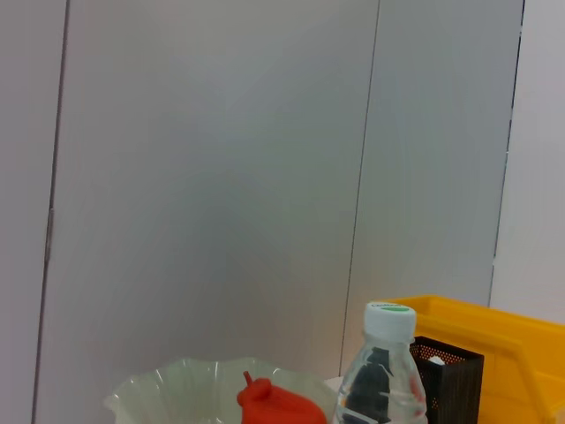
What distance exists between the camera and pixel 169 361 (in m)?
0.56

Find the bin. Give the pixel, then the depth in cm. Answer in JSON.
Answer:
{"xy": [521, 354], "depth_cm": 53.0}

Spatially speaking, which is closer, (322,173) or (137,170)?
(137,170)

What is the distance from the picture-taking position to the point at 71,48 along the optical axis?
0.47 metres

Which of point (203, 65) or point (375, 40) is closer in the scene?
point (203, 65)

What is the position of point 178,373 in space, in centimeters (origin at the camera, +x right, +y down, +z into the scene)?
(-10.0, 16.3, 55.4)

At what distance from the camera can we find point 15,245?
45.3cm

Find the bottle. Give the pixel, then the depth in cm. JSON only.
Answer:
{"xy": [380, 381], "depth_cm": 32.9}

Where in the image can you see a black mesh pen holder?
[450, 375]

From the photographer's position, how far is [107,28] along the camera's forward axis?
483mm

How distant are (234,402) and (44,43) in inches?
15.05

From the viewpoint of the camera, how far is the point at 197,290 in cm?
57.1

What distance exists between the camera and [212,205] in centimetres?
57.2

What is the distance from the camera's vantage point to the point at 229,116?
1.886 feet

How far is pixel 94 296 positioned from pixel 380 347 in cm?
28.6

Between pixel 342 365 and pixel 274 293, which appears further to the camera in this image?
pixel 342 365

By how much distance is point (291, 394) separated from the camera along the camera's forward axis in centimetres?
49.9

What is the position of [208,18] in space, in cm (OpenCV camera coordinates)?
(-6.9, -19.8, 54.7)

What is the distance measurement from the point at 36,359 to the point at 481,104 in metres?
0.77

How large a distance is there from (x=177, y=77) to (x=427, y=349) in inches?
14.66
